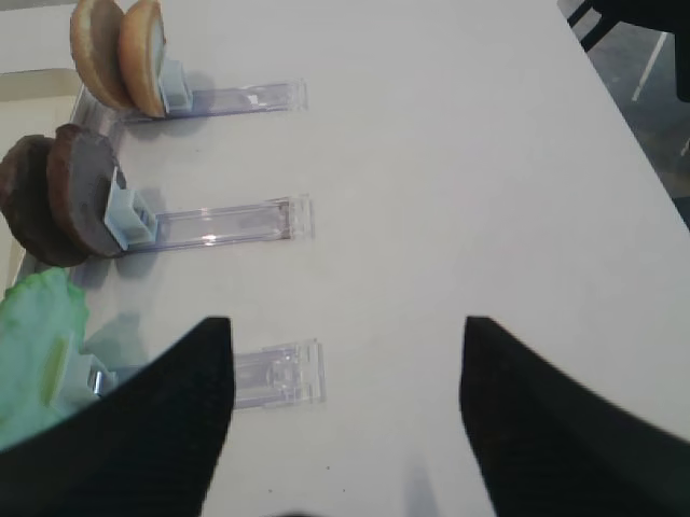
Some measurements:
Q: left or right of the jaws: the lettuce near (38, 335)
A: left
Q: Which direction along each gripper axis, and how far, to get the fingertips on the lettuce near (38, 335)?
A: left: 16.2 cm, down: 8.1 cm, forward: 13.9 cm
